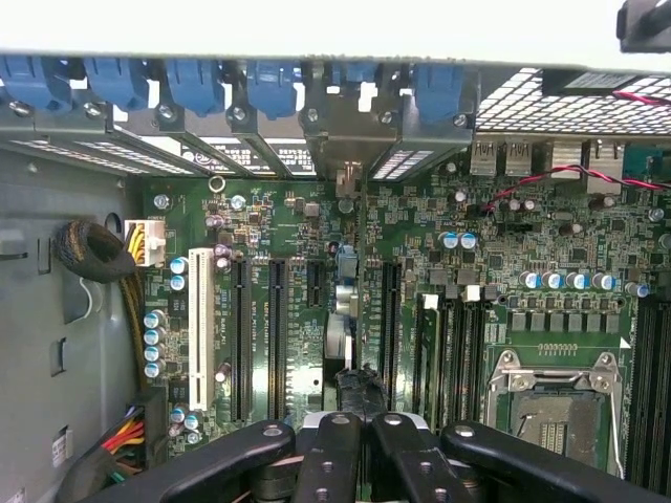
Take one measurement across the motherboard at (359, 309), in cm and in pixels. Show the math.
Actual size ≈ 27.3 cm
Edges: (146, 299), (635, 322)
Apparent size = √((635 - 146)² + (322 - 299)²) = 490 px
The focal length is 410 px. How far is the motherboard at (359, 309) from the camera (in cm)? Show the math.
Depth = focal length · actual size / apparent size = 410 · 27.3 / 490 = 22.8 cm
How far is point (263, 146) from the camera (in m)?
0.14
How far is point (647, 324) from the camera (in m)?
0.23
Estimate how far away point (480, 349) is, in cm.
22.6
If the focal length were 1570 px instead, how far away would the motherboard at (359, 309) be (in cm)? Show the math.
Depth = focal length · actual size / apparent size = 1570 · 27.3 / 490 = 87.5 cm
